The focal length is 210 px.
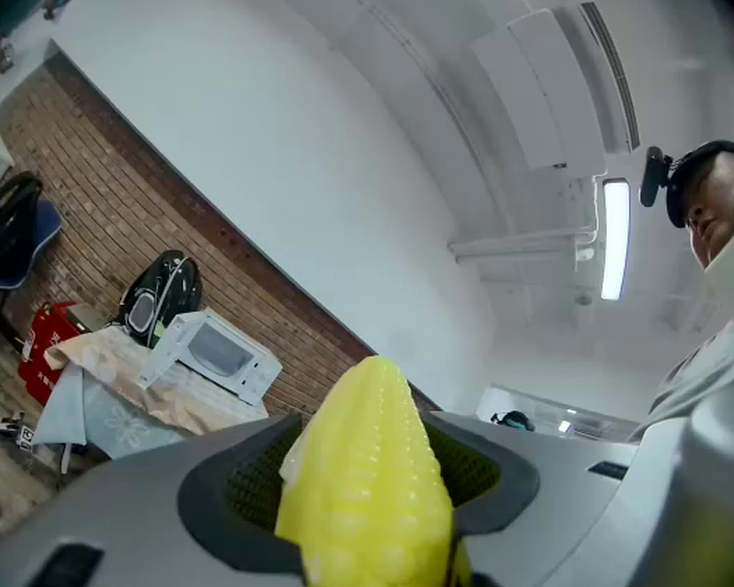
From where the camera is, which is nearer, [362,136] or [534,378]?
[362,136]

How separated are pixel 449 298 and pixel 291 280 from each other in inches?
61.68

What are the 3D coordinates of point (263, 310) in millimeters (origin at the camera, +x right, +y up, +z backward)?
(-608, -96, -1159)

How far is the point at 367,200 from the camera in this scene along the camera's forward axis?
1.416m

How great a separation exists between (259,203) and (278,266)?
350 mm

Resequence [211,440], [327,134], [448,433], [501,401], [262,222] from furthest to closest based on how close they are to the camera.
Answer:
[501,401] → [327,134] → [262,222] → [448,433] → [211,440]

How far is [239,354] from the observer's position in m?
0.914

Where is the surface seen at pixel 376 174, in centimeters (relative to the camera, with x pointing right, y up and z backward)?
(7.6, 88.0, -146.0)

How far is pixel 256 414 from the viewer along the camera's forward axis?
78.9 centimetres

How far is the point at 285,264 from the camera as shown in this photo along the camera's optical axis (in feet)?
3.629

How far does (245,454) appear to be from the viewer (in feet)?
0.195

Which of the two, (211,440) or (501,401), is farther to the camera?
(501,401)

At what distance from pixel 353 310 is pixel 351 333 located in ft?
0.578

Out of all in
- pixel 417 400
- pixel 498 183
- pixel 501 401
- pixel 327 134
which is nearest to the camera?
pixel 327 134

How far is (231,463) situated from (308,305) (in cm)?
132.0

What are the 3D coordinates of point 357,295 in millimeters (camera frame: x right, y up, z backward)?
(-64, -13, -1397)

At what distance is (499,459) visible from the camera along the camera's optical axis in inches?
2.14

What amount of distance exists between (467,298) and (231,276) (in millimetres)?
2293

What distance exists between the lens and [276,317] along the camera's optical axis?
1.207 m

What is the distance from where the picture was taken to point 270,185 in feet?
3.360

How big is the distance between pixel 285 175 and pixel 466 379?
9.334ft

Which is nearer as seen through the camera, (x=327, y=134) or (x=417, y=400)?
(x=327, y=134)

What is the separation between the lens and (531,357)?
2.363 meters
